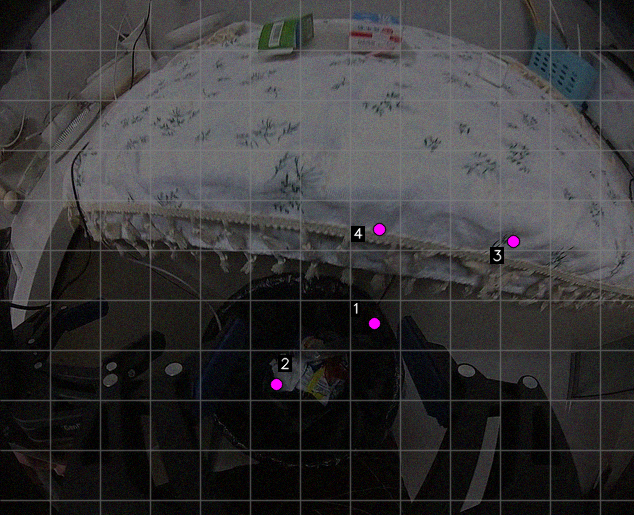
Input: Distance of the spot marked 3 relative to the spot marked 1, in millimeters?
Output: 211 mm
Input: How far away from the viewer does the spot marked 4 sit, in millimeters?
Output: 147 mm
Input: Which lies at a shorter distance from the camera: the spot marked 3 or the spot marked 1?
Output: the spot marked 3
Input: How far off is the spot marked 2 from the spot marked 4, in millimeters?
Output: 470 mm
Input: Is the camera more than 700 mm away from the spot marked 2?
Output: nope
